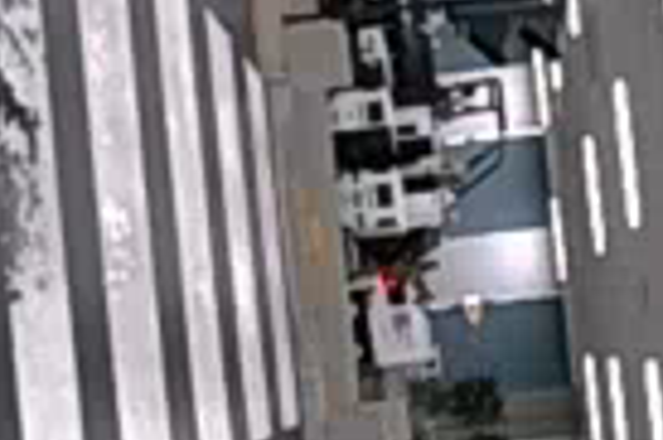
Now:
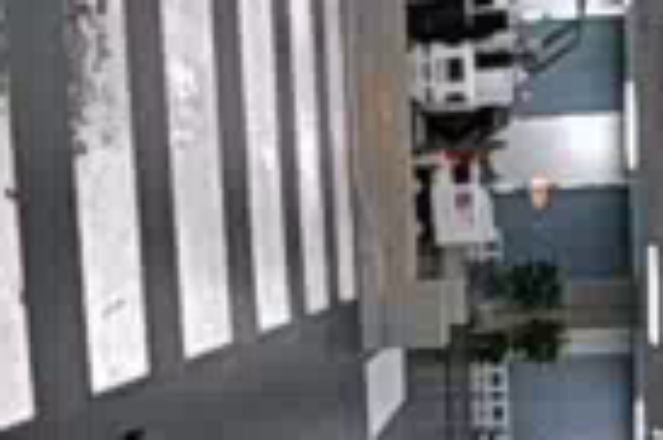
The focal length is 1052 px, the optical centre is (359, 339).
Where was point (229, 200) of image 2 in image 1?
[167, 337]
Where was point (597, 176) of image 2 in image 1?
[529, 289]
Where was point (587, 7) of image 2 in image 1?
[508, 129]
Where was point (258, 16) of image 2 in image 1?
[189, 156]
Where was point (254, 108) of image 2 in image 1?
[188, 245]
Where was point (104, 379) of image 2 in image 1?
out of view
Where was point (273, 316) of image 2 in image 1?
out of view
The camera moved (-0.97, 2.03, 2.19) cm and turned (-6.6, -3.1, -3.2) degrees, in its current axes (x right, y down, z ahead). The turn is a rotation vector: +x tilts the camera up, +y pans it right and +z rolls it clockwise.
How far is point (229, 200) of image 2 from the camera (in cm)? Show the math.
In image 1: (167, 337)
Lens distortion: small
With the camera's turn undone = (167, 337) rotated by (6.6, 3.1, 3.2) degrees = (228, 207)
Parallax in y = 207 − 200 = 7 px, too small to triangulate
Depth ≈ 405.3 cm
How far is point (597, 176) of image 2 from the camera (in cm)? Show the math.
In image 1: (529, 289)
Lens distortion: small
With the camera's turn undone = (529, 289) rotated by (6.6, 3.1, 3.2) degrees = (596, 177)
Parallax in x = 596 − 597 = -1 px, too small to triangulate
Depth ≈ 1333.2 cm
